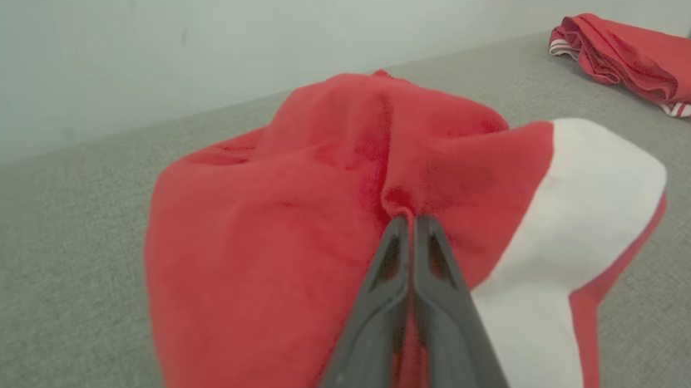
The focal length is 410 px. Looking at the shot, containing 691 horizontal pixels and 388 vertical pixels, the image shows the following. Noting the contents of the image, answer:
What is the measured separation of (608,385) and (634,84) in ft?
0.922

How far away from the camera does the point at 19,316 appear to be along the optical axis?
16.0 centimetres

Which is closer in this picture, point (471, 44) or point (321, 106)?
point (321, 106)

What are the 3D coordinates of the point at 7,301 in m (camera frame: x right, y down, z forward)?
(-0.128, 0.041, 0.166)

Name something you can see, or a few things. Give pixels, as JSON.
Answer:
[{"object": "garment", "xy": [273, 233]}]

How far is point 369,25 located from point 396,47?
5.4 centimetres

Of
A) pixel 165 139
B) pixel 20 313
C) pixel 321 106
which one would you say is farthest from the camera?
pixel 165 139

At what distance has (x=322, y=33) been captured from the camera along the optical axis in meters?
0.481

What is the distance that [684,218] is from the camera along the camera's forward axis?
0.697 feet

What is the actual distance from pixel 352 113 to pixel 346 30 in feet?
1.308

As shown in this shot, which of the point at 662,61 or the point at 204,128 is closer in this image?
the point at 204,128

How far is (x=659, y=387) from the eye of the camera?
13.9 centimetres

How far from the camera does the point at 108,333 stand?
15.4 cm

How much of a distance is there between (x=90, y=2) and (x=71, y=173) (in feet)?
0.673

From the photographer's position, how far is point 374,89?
132mm

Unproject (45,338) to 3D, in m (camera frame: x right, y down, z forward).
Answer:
(-0.106, 0.052, 0.153)

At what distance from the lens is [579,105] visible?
0.314 m

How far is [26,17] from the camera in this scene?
0.348 m
